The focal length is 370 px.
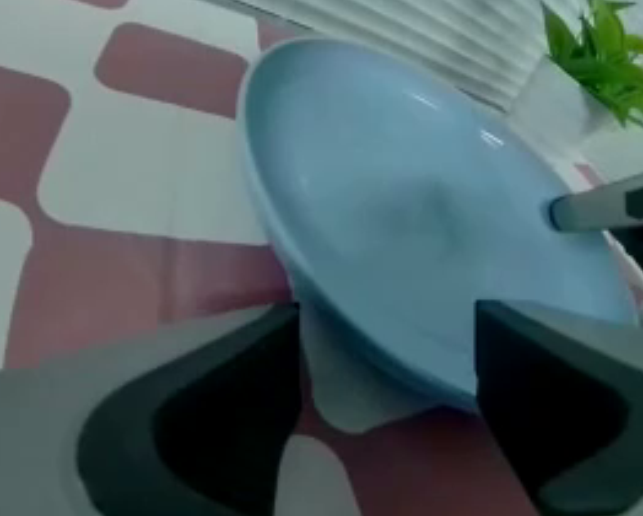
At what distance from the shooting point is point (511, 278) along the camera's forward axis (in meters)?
0.167

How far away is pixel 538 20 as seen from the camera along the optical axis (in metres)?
0.349

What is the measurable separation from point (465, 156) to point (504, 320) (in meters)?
0.192

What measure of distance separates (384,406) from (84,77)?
0.188 m

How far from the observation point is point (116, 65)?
164mm

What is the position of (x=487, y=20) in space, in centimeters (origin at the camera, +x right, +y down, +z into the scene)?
(19.0, -26.7, 33.7)

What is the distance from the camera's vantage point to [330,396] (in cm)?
12.9

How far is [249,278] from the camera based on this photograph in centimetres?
14.1

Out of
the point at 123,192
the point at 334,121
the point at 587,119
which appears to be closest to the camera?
the point at 123,192

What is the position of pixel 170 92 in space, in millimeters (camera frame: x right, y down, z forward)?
(-80, -79, 173)

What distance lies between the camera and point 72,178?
127 millimetres

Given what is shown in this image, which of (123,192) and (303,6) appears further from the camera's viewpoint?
(303,6)

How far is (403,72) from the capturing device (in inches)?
9.42

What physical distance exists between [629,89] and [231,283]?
37.6cm

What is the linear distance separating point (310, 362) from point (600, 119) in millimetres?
336

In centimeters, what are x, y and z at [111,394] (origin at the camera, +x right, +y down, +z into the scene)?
(-3.3, 2.3, 5.9)

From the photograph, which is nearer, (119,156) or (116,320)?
(116,320)

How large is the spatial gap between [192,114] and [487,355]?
16.2 centimetres

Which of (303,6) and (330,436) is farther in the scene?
(303,6)

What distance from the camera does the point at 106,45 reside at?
0.167 metres

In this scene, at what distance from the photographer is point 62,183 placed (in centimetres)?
12.4

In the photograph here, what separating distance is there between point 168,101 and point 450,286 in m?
0.157

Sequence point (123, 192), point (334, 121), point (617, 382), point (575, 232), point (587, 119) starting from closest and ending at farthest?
point (617, 382) → point (123, 192) → point (334, 121) → point (575, 232) → point (587, 119)
